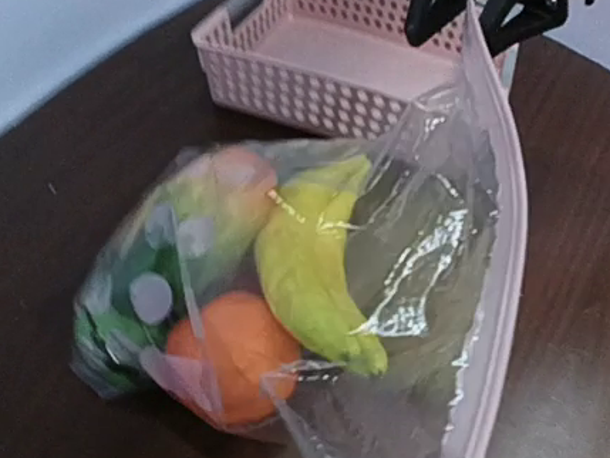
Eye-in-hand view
- what is distance of the spot at pixel (563, 44) to the camera
- 596 mm
- What's the spatial distance between the spot at pixel (508, 454) and the spot at pixel (522, 306)?
- 125 mm
- I'd like the distance from the camera to the spot at pixel (508, 454).
- 295 mm
- Which one's nearer, the spot at pixel (265, 101) or the spot at pixel (522, 306)?
- the spot at pixel (522, 306)
